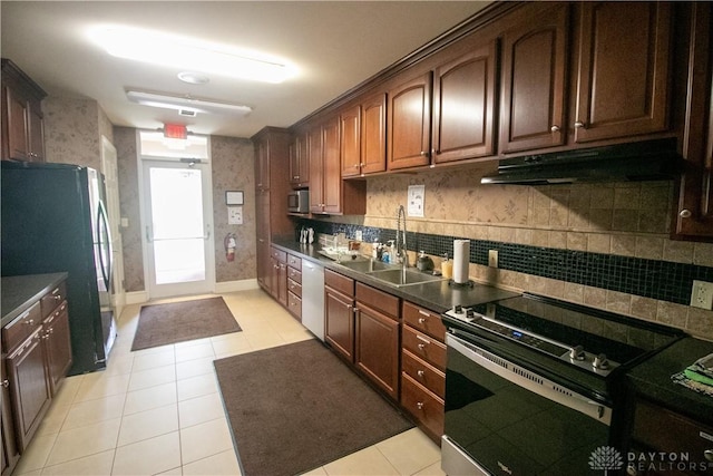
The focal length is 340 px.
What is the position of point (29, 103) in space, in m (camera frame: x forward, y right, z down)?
(2.97, -2.82, -1.16)

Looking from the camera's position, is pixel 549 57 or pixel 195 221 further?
pixel 195 221

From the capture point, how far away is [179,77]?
8.98ft

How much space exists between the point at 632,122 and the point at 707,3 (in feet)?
1.27

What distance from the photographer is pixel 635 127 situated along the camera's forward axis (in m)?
1.31

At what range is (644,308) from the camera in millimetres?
1598

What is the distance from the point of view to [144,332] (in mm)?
3816

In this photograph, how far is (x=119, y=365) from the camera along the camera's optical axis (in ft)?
10.1

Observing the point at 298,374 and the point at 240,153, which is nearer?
the point at 298,374

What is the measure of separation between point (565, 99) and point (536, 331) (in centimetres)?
104

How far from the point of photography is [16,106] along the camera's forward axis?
272cm

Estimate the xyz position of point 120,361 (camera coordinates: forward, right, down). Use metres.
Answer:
(3.13, -2.15, 1.13)

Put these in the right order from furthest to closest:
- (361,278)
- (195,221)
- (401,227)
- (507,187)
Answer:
1. (195,221)
2. (401,227)
3. (361,278)
4. (507,187)

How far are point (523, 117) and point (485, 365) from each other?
1.21m

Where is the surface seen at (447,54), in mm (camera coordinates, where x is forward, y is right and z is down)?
(2135, 564, -1142)

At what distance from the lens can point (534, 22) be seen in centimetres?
164

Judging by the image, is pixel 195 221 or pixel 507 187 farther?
pixel 195 221

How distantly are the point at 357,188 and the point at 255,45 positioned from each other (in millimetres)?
1685

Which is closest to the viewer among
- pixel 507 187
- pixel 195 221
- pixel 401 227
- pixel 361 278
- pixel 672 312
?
pixel 672 312

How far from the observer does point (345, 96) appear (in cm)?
324

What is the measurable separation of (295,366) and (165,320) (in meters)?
2.16

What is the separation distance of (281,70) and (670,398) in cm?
282

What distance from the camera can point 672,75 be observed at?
1224 millimetres
